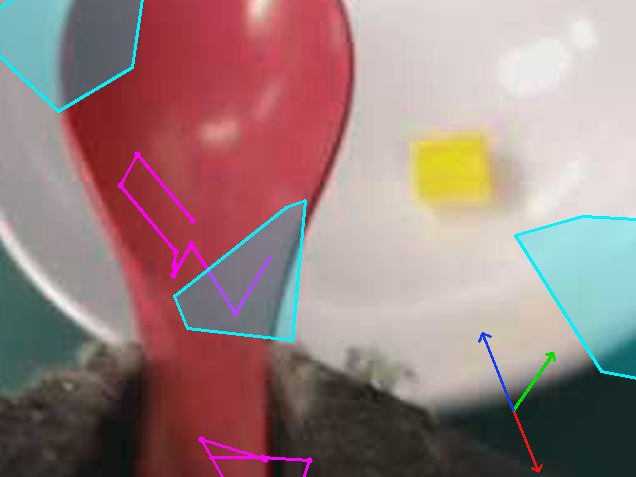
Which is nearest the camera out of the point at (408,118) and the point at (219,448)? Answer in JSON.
{"result": "point at (219,448)"}
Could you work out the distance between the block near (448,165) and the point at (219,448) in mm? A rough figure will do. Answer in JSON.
{"result_mm": 189}
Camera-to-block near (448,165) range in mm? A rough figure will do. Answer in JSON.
{"result_mm": 341}
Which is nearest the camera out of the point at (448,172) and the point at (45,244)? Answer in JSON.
{"result": "point at (45,244)"}
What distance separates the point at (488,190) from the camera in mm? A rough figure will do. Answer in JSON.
{"result_mm": 338}
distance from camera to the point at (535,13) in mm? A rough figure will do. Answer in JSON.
{"result_mm": 359}
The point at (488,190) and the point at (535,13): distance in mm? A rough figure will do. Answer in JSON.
{"result_mm": 46}
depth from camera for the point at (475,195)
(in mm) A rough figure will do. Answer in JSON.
{"result_mm": 339}
